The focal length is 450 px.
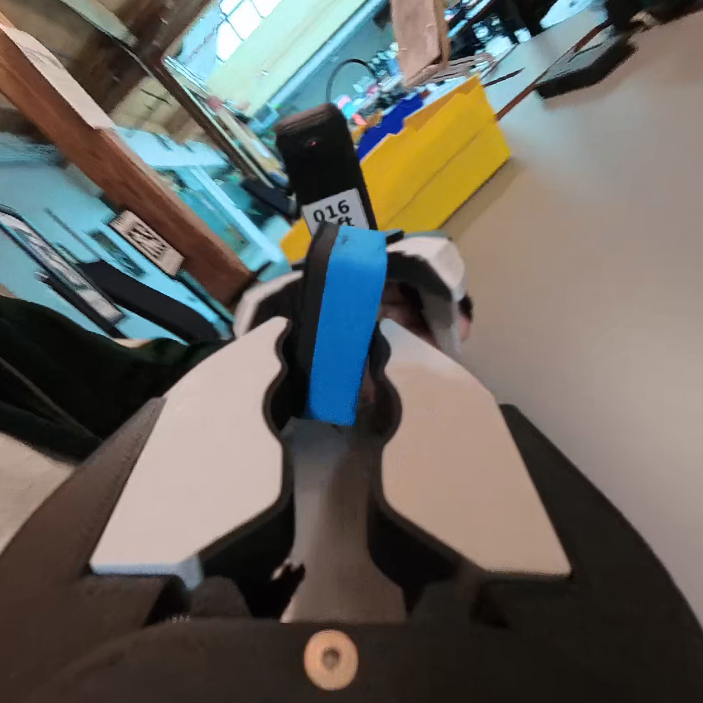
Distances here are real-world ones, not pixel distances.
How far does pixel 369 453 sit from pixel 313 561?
0.078 m

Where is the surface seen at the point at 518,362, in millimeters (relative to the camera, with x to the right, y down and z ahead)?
(101, 6, 278)

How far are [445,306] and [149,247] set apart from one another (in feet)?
5.622

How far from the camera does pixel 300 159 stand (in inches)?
10.64

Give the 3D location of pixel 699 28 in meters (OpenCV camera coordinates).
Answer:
(0.341, -0.319, 0.455)

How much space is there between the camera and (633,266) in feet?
0.889

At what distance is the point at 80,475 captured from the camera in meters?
0.075

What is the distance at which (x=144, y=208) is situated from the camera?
1.788 meters

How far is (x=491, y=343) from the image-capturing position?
309mm

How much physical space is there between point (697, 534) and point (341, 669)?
0.157 metres

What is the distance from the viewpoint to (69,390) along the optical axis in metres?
0.353

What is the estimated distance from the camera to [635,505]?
174 millimetres

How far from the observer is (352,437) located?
0.343 m

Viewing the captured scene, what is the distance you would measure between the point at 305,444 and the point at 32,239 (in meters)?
0.764

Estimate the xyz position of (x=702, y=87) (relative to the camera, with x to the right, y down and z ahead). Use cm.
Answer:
(27.6, -20.9, 36.7)

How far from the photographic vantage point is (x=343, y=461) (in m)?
0.326
